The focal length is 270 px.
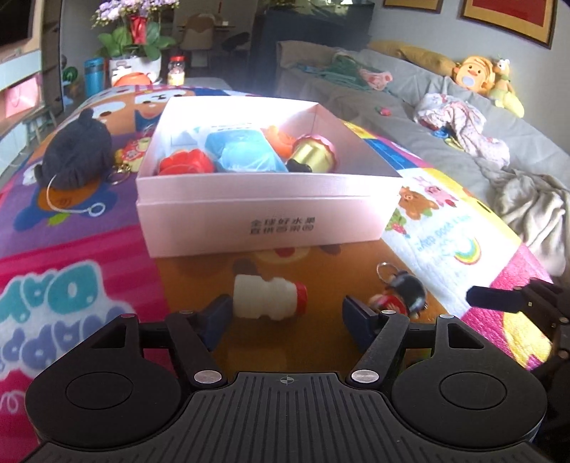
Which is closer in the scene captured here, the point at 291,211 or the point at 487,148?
the point at 291,211

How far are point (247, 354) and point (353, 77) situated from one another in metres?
1.594

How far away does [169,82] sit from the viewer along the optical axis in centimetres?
100.1

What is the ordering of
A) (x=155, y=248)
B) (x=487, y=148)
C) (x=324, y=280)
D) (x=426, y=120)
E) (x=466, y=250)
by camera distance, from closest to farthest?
(x=155, y=248), (x=324, y=280), (x=466, y=250), (x=487, y=148), (x=426, y=120)

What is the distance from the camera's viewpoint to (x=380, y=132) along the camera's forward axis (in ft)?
2.997

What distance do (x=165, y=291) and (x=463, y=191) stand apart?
435 millimetres

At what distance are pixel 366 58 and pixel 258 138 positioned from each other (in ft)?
6.757

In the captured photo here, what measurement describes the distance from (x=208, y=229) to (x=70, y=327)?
122 millimetres

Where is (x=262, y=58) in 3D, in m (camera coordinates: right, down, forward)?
(-0.191, -1.426, 1.805)

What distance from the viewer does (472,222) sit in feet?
0.933

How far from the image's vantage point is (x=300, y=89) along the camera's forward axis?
58.61 inches

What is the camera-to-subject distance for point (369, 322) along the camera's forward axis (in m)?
0.104

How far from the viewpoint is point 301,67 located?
1.591 meters

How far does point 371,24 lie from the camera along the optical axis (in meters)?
1.812

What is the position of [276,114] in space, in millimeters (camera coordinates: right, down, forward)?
(-12, -154, 319)

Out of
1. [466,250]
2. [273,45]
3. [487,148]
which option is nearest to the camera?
[466,250]

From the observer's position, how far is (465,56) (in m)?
1.124

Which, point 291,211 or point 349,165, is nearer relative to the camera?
point 291,211

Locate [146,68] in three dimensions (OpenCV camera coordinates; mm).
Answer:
(-594, -705, 854)

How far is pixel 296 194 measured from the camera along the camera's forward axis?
0.178 meters

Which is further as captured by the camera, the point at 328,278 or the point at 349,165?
the point at 349,165

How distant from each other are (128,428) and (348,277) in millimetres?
184

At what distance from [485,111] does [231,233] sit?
142.7 cm
